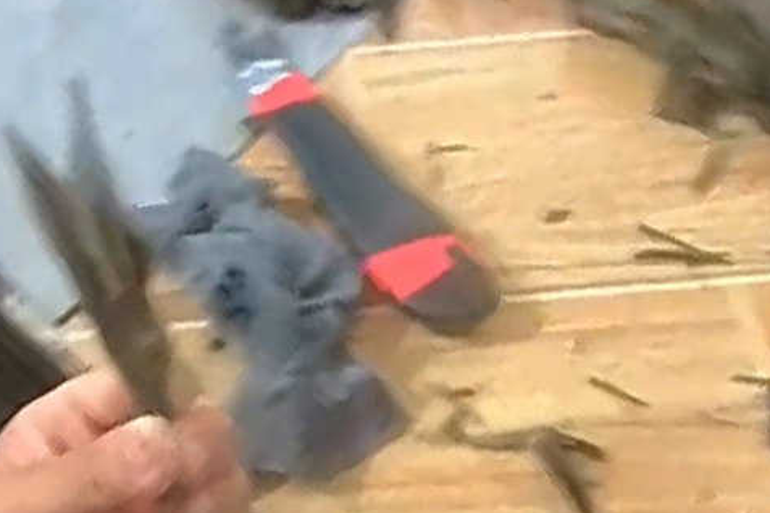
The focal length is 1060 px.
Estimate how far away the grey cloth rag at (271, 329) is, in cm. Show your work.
Opposite edges: (195, 147), (345, 473)
Actual size ≈ 14.6 cm
Size in pixels = sqrt((345 - 195)^2 + (473 - 147)^2) = 359 px
Depth = focal length * actual size / size in pixels = 1060 * 14.6 / 359 = 43.1 cm
